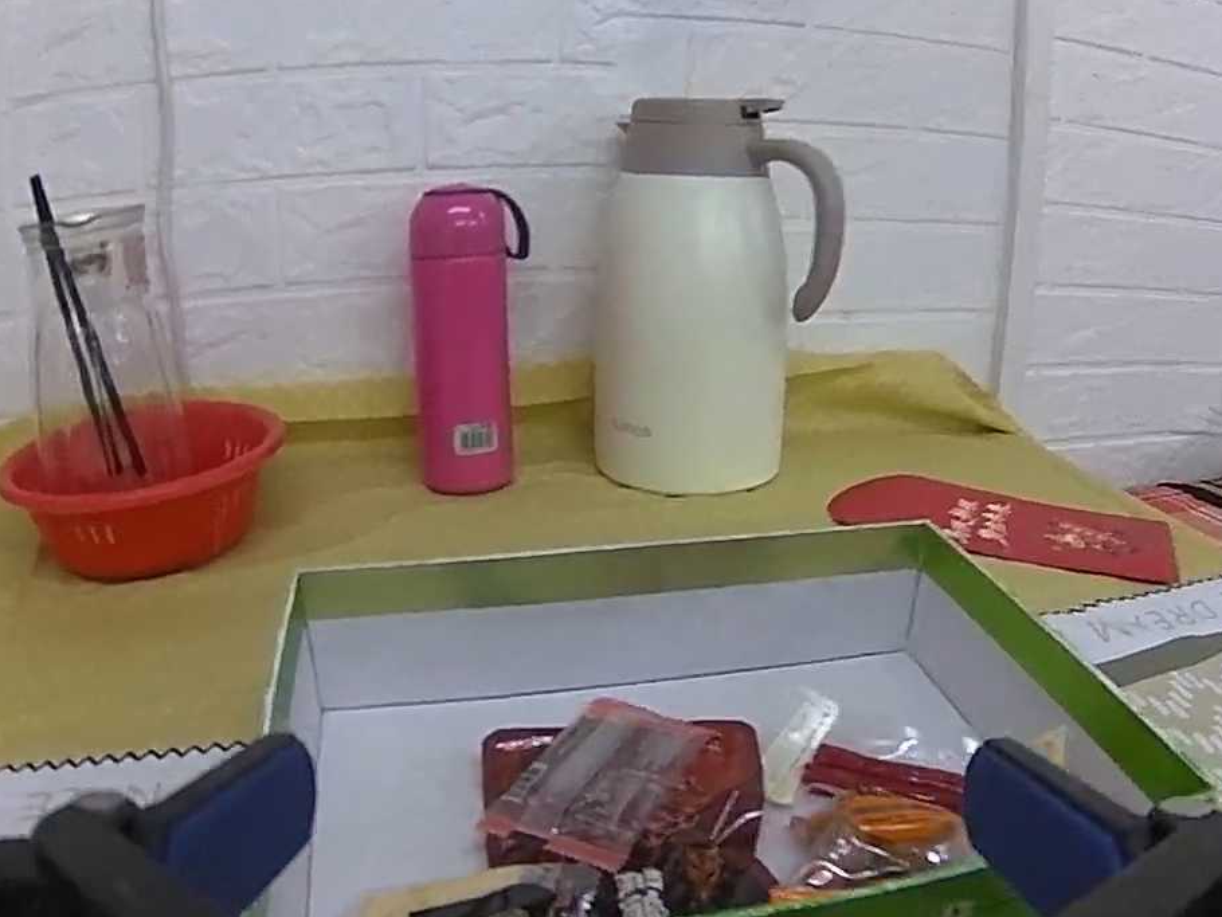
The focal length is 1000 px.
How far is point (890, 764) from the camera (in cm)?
36.4
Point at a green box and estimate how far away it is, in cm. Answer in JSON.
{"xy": [398, 666], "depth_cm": 40.8}
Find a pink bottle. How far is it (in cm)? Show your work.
Location: (457, 230)
Edges: (469, 187), (469, 493)
Size in the image = 493 - 187 = 306 px
Real size ≈ 20.0 cm
Distance = focal length × real size / size in the image = 1000 × 20.0 / 306 = 65.4 cm
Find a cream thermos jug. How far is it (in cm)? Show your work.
Location: (696, 314)
Edges: (692, 492), (739, 99)
Size in the image = √((739 - 692)² + (492 - 99)²) = 396 px
Real size ≈ 25.9 cm
Distance = focal length × real size / size in the image = 1000 × 25.9 / 396 = 65.4 cm
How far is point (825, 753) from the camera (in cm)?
37.5
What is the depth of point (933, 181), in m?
0.769
